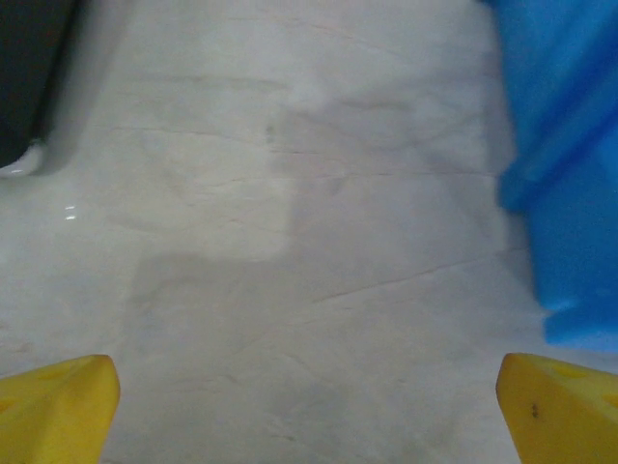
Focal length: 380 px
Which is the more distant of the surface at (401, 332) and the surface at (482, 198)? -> surface at (482, 198)
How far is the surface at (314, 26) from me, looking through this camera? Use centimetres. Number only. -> 20.8
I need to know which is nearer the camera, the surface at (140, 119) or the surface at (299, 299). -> surface at (299, 299)
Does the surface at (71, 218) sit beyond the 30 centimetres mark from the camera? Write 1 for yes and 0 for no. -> 0
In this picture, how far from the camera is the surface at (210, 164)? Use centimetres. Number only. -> 17.0
